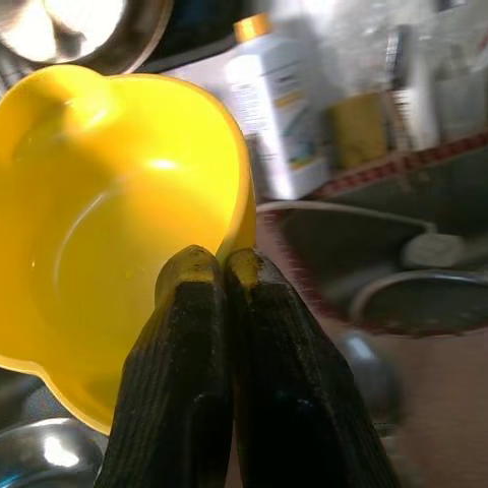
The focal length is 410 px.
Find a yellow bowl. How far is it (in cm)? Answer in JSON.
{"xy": [100, 175], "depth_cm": 19.2}
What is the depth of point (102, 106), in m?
0.178
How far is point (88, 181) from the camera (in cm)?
19.1
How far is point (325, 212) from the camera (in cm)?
54.0
